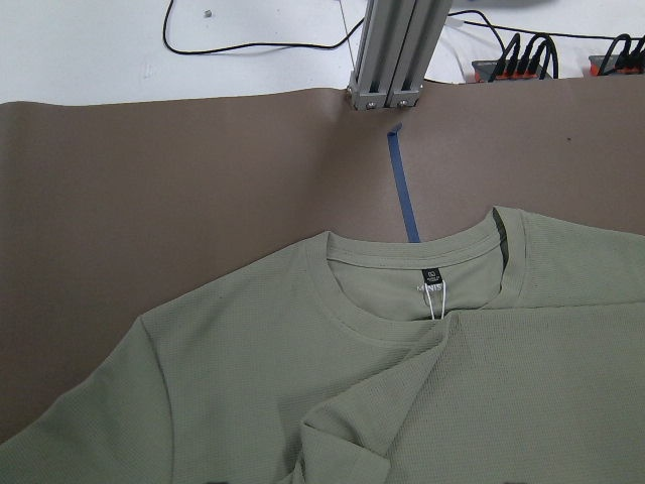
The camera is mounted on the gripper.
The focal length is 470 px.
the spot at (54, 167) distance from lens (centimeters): 42.2
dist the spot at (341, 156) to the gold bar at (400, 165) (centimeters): Gold bar not found
